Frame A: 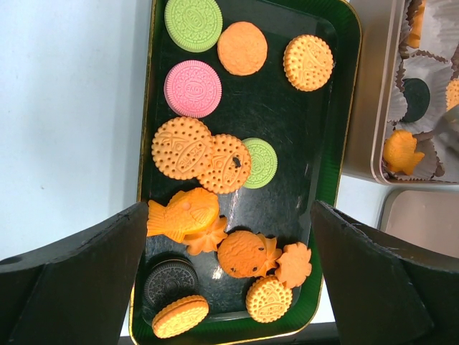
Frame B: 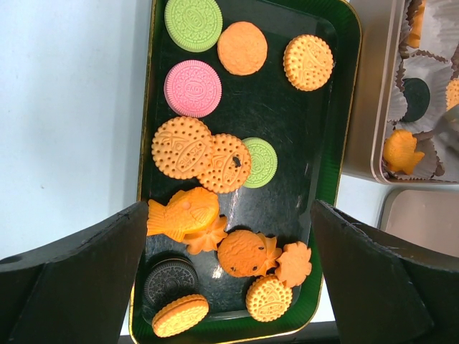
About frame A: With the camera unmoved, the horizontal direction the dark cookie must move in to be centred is left.
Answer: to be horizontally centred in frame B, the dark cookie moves left.
